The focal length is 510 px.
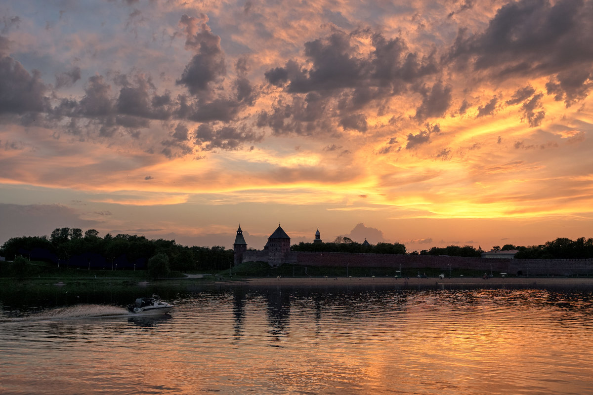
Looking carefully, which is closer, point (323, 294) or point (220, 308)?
point (220, 308)

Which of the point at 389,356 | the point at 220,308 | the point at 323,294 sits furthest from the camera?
the point at 323,294

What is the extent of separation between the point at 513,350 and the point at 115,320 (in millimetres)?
31553

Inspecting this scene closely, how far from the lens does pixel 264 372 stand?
953 inches

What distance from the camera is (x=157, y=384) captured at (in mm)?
22016

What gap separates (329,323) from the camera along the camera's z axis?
42719mm

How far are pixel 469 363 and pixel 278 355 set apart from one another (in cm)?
1014

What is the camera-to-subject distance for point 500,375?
24219mm

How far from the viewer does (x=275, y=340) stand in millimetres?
33250

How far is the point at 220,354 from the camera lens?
28453mm

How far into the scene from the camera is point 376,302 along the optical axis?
2486 inches

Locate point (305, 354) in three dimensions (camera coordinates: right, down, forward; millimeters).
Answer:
(509, 8758, 28578)

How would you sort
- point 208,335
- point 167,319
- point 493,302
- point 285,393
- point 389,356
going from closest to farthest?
point 285,393
point 389,356
point 208,335
point 167,319
point 493,302

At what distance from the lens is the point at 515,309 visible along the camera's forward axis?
5638 centimetres

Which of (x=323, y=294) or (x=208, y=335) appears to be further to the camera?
(x=323, y=294)

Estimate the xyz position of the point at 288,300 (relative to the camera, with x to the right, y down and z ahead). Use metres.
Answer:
(-1.00, 13.42, 66.88)

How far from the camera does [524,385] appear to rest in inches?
874

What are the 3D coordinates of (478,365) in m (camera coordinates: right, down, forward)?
(9.32, 8.62, 26.30)

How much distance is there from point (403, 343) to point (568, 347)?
1006 cm

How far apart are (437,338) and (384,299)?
3481cm

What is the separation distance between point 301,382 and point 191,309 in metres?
33.6

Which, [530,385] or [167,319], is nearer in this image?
[530,385]

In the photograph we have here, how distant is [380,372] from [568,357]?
461 inches
